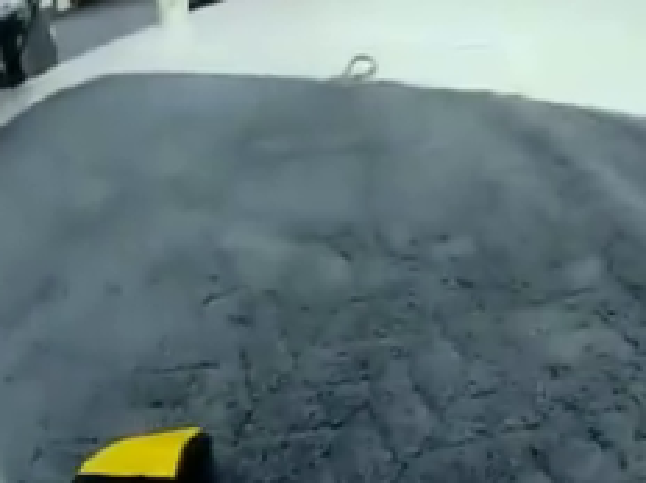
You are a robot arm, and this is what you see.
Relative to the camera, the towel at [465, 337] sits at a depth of 146 mm.
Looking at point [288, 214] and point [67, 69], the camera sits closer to point [288, 214].
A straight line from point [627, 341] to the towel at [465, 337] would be 48 mm long.
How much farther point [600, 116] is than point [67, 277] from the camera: 43 mm.
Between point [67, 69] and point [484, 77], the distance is 660 mm.
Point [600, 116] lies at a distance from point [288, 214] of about 185 mm.
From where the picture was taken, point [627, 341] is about 127 mm away.
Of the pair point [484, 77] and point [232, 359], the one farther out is point [484, 77].
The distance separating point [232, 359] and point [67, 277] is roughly 108 mm.
